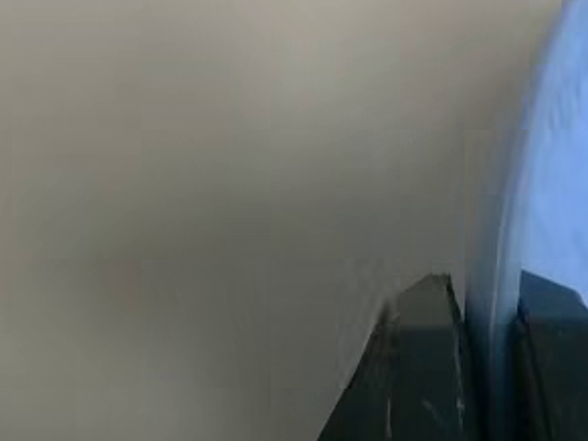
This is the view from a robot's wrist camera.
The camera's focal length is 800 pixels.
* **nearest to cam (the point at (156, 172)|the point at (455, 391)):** the point at (455, 391)
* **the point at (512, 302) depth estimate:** 8.0 centimeters
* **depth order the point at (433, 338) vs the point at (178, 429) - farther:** the point at (178, 429)
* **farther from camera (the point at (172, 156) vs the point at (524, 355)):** the point at (172, 156)
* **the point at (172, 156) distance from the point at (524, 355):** 9.1 centimeters
